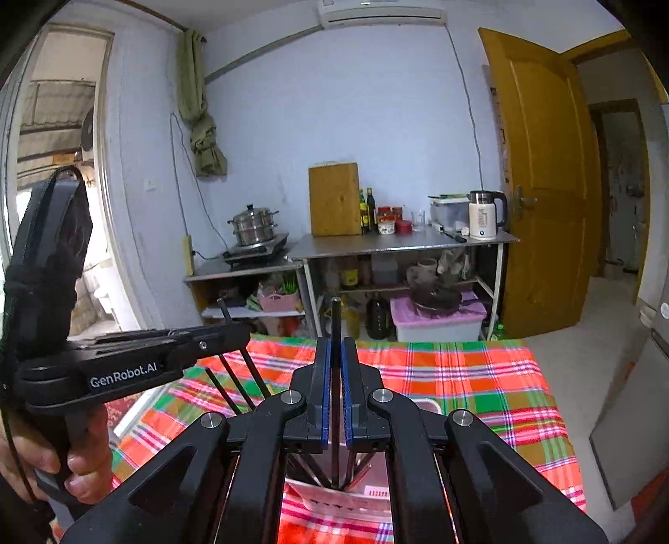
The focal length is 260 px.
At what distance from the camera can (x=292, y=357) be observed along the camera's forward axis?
55.5 cm

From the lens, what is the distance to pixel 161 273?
1179 mm

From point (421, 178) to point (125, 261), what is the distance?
5.773 feet

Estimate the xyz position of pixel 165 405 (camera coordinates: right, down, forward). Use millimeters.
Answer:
(-349, 259, 407)

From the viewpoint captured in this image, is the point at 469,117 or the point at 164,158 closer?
the point at 164,158

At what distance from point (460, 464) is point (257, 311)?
4.763 feet

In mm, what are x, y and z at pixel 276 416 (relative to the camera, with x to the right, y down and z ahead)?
(-17, 40, 68)

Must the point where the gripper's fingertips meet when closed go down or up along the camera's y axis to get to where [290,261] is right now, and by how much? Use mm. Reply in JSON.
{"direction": "up", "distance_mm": 135}

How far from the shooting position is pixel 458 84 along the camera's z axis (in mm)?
1153

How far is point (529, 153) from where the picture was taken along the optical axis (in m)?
0.964

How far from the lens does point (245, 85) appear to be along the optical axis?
1327 millimetres

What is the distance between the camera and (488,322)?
128.0 centimetres

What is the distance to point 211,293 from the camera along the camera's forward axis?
1549 mm

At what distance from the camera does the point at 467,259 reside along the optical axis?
4.809ft

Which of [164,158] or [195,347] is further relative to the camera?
[164,158]

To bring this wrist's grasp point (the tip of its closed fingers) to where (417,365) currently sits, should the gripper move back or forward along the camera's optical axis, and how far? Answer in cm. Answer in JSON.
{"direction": "forward", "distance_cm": 33.9}

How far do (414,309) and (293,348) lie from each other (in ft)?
3.229

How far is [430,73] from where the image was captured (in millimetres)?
1157

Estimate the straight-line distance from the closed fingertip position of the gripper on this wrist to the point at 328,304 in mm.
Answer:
1524

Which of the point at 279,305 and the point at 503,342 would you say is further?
the point at 279,305

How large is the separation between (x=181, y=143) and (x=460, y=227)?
174.0cm

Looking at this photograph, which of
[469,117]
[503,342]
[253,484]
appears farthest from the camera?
[469,117]

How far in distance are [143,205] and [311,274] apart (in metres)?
0.993

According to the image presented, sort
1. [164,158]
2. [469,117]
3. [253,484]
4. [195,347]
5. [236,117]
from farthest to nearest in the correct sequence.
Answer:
[236,117] → [469,117] → [164,158] → [195,347] → [253,484]

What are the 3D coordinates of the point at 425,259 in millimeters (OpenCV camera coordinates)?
(591, -136, 1579)

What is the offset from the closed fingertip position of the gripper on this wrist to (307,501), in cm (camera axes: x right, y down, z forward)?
(-3.2, 23.1, 9.7)

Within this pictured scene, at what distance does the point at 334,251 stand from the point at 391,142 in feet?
2.632
